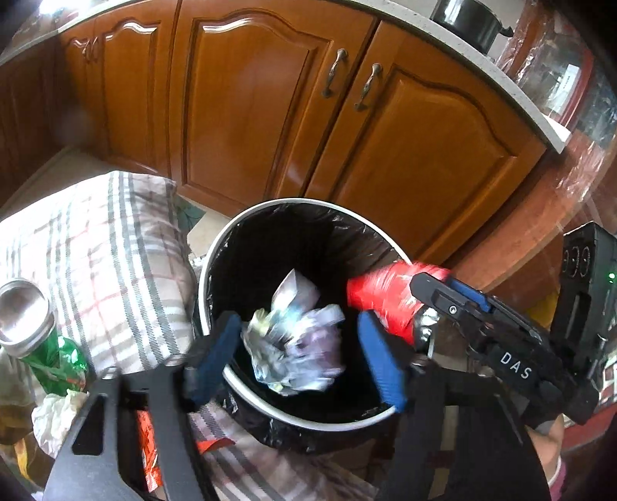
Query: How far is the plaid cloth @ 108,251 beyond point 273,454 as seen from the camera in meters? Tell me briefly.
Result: Roughly 0.040m.
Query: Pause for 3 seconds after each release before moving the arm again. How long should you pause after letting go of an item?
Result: 3 seconds
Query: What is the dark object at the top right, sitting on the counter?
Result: It is a black pot.
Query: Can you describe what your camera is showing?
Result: Gripper jaws are in front of a lined trash bin with crumpled wrappers in it, beside a plaid cloth with more litter on it, while another gripper holds something red near the bin in a room with wooden cabinets.
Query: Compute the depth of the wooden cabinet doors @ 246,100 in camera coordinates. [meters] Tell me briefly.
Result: Approximately 0.459m.
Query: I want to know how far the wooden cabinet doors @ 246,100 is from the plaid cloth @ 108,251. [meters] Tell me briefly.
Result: approx 0.467m
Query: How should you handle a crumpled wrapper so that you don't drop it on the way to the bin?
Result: Grip it firmly and move steadily.
